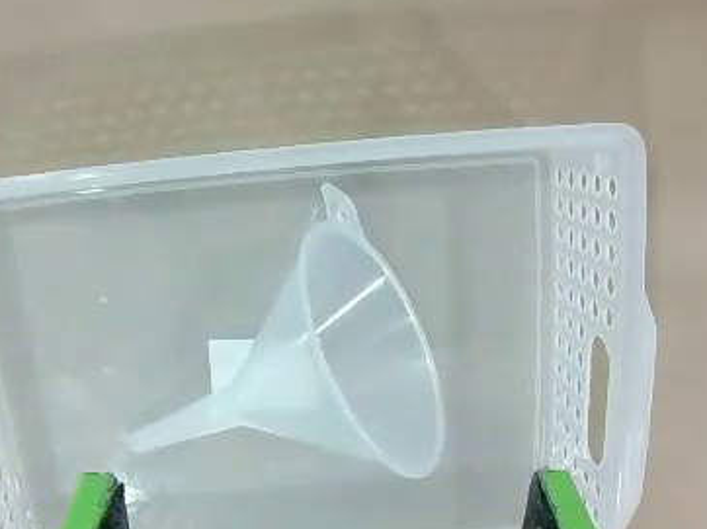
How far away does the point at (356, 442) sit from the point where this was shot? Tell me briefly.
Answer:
Close to 32.3 cm.
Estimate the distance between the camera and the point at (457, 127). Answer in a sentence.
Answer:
It's 29.8 cm away.
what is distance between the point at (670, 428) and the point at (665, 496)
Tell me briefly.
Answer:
Best guess: 4.0 cm.
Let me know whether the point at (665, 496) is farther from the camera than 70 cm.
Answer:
No.
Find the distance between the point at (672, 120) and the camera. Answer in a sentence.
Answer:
I'd estimate 30.0 cm.
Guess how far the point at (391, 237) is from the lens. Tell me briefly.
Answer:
Approximately 30.6 cm.
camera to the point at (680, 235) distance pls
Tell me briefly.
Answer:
About 31.0 cm from the camera.
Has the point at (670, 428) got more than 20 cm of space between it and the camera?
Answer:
Yes.
